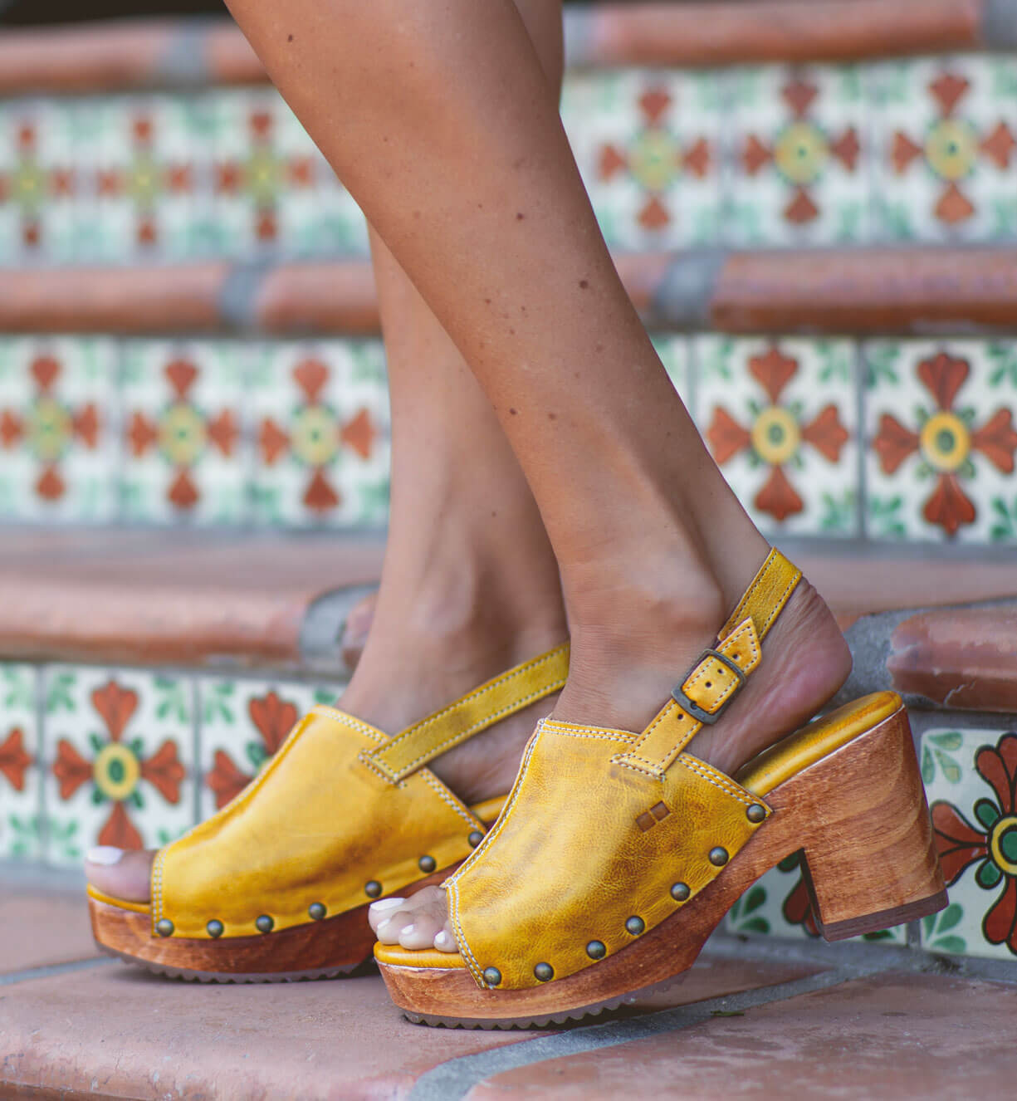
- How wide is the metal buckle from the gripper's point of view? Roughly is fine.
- 2 cm
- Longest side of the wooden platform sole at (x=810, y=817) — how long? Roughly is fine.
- 23 cm
